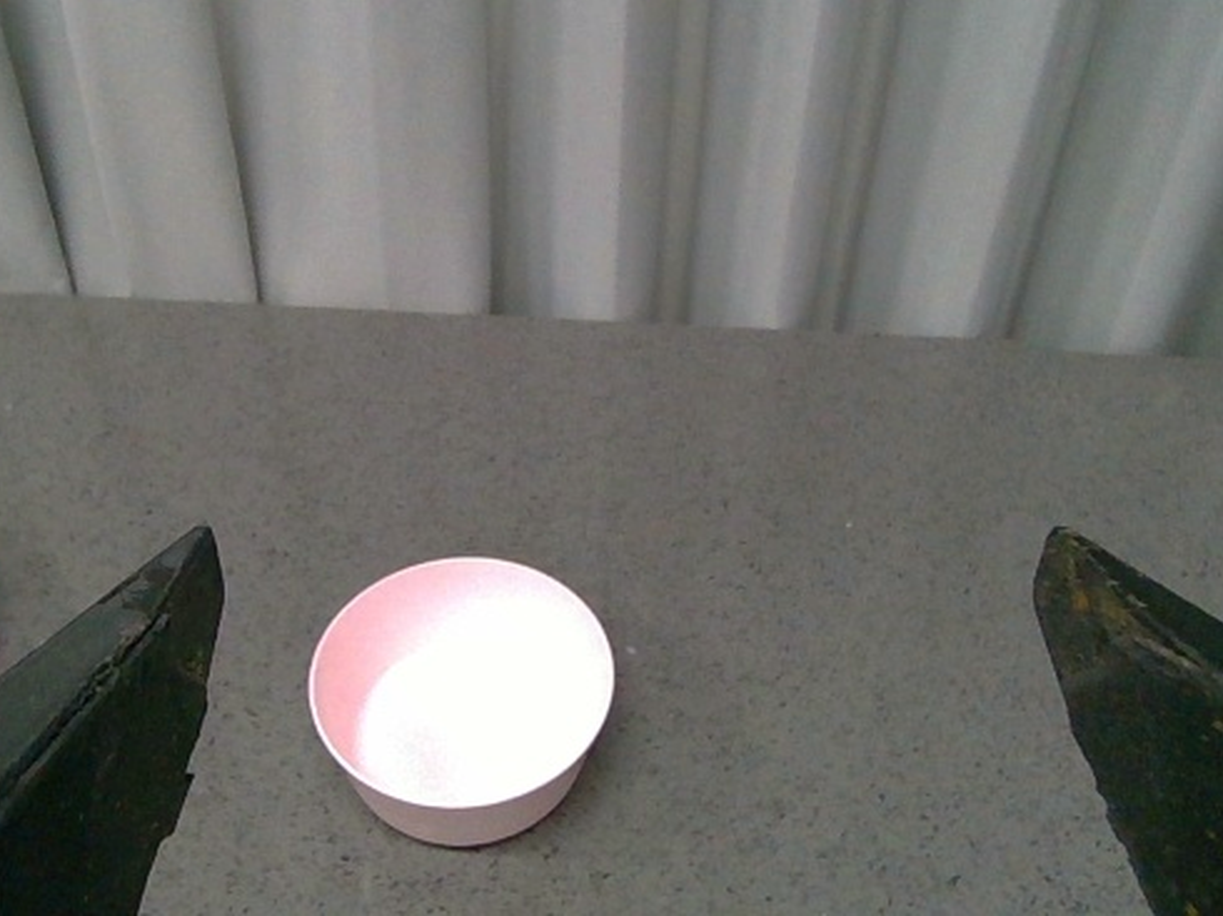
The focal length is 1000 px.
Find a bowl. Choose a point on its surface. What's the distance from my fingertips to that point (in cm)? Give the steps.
Where the fingertips would meet: at (605, 552), depth ≈ 10.0 cm
Bowl: at (465, 700), depth ≈ 43.6 cm
Ahead = object depth - fingertip depth = 43.6 - 10.0 = 33.6 cm
Right of the fingertips ≈ -3.5 cm
Down from the fingertips ≈ 14.1 cm
Distance = √(ahead² + right² + down²) = √(33.6² + (-3.5)² + 14.1²) = 36.6 cm
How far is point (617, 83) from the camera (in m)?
0.648
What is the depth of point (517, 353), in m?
0.689
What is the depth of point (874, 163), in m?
0.707
